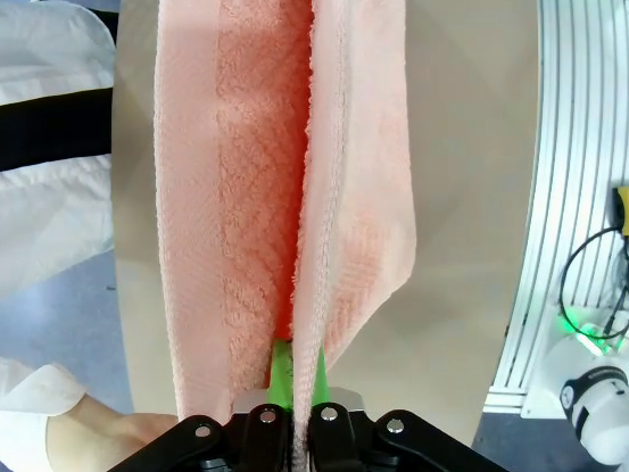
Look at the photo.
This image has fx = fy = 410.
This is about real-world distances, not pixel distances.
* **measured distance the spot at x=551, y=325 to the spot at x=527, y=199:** 0.306 m
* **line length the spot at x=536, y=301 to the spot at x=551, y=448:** 1.472 m
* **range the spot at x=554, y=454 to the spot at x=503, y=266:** 1.715 m
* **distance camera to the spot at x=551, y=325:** 0.653 m
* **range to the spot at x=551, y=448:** 1.558 m
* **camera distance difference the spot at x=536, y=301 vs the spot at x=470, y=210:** 0.146 m
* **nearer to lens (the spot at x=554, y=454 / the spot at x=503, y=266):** the spot at x=503, y=266
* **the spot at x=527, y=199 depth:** 0.490 m
